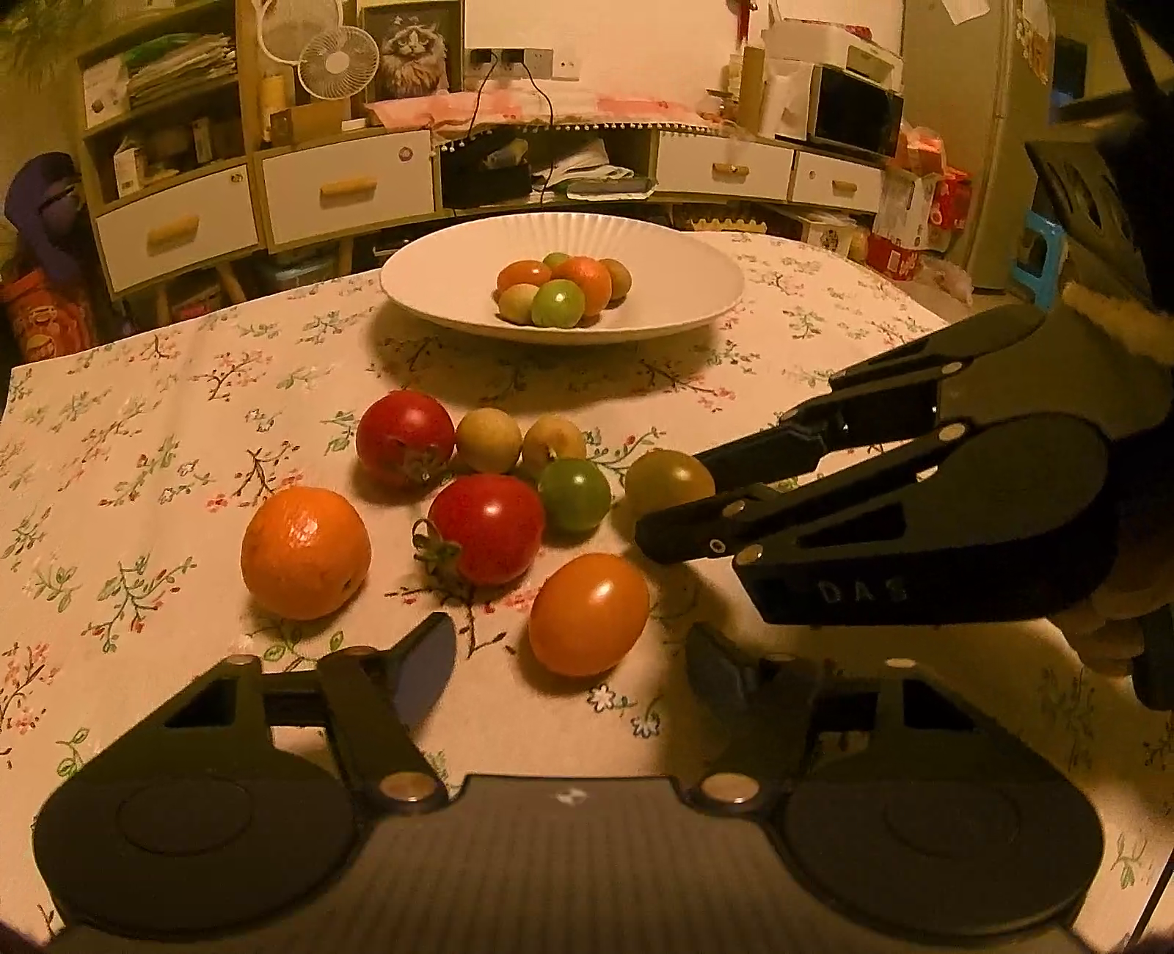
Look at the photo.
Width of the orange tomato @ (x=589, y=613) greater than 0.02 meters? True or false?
True.
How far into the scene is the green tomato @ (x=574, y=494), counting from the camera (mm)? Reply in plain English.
Along the camera's viewing axis, the green tomato @ (x=574, y=494) is 184 millimeters out.
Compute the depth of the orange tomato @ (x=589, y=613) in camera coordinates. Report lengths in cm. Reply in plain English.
The orange tomato @ (x=589, y=613) is at a depth of 14.4 centimeters.
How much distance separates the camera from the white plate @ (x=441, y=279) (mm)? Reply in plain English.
The z-distance from the camera to the white plate @ (x=441, y=279) is 308 millimeters.
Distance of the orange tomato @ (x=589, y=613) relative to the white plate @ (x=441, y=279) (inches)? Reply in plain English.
Going straight from the white plate @ (x=441, y=279) to the orange tomato @ (x=589, y=613) covers 9.7 inches.
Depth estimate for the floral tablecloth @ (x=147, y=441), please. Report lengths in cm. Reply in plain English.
The floral tablecloth @ (x=147, y=441) is at a depth of 22.6 centimeters.
